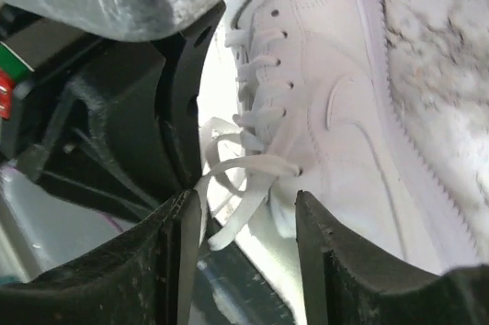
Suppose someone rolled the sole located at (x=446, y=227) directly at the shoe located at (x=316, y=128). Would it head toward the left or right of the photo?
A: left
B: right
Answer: A
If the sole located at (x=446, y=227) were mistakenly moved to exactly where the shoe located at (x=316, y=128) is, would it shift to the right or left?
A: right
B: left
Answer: B
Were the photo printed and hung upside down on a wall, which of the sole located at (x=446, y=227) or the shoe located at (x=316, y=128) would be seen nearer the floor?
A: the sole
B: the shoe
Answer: B
